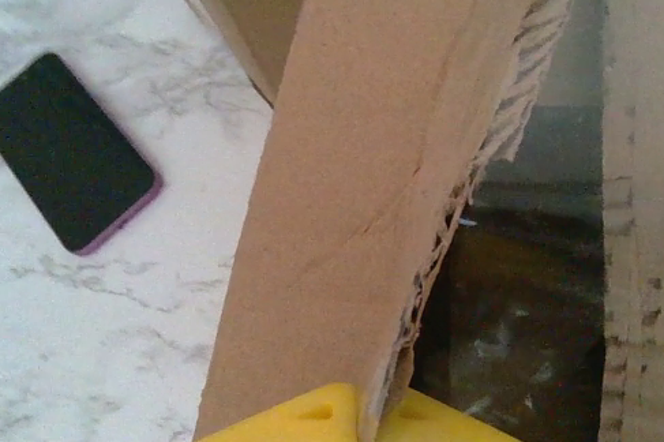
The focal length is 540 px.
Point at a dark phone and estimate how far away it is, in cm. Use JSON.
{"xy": [77, 165], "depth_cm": 33.4}
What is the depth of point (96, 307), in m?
0.311
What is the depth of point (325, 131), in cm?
11.6
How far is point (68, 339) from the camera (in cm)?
30.8
